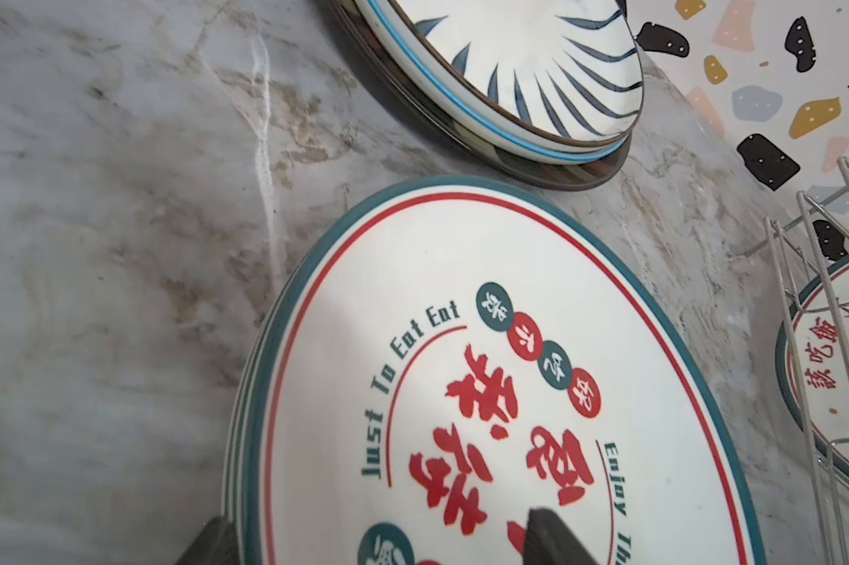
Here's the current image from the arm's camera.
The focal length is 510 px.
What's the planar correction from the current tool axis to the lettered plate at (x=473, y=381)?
Shift 3.4 cm right and 2.9 cm down.

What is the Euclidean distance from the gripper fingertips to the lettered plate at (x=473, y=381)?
That's about 9.1 cm.

